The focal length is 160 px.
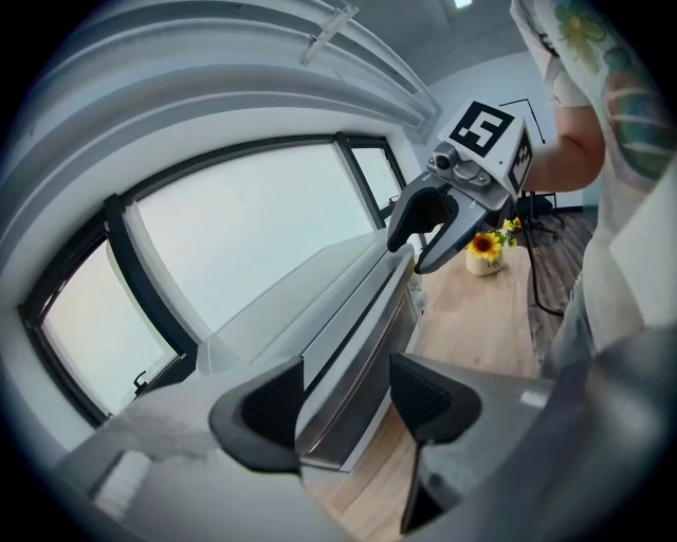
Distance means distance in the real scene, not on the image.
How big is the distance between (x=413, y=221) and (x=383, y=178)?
182.4 cm

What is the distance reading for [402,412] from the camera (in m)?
0.064

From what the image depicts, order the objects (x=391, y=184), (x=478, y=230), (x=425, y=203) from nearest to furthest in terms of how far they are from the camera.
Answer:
(x=478, y=230), (x=425, y=203), (x=391, y=184)

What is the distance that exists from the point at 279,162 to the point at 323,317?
120.9cm

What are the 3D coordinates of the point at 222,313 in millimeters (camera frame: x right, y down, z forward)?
(-666, 222, 758)

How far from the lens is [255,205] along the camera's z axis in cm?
86.2

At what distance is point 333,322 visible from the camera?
0.165 meters

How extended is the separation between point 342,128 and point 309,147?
0.371 m

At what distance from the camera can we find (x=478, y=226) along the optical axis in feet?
0.427

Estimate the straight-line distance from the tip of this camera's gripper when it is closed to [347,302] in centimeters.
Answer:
7.7

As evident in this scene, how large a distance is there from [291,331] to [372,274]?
0.420 ft

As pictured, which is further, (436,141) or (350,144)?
(436,141)

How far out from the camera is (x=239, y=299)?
819 mm

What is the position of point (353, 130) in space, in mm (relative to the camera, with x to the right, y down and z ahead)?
(113, -1377, 1225)

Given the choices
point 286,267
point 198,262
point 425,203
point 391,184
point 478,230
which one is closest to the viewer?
point 478,230

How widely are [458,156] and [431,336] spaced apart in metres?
0.375

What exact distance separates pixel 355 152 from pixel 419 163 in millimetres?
869

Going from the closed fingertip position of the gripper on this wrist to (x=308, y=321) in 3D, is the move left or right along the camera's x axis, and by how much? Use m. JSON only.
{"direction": "left", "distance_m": 0.041}

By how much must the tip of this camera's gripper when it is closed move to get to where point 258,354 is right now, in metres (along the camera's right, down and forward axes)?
(-0.084, 0.020, 0.018)

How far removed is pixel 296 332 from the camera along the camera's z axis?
140 mm

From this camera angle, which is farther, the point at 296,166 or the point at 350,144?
the point at 350,144

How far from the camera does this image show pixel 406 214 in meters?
0.185

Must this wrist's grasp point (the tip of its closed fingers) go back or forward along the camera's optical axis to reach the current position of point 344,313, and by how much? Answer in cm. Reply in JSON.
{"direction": "forward", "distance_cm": 6.1}

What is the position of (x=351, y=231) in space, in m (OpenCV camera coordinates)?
(0.084, -0.373, 1.359)

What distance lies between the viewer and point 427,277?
1.847 feet

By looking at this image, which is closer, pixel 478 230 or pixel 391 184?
pixel 478 230

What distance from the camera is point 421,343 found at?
1.146 feet
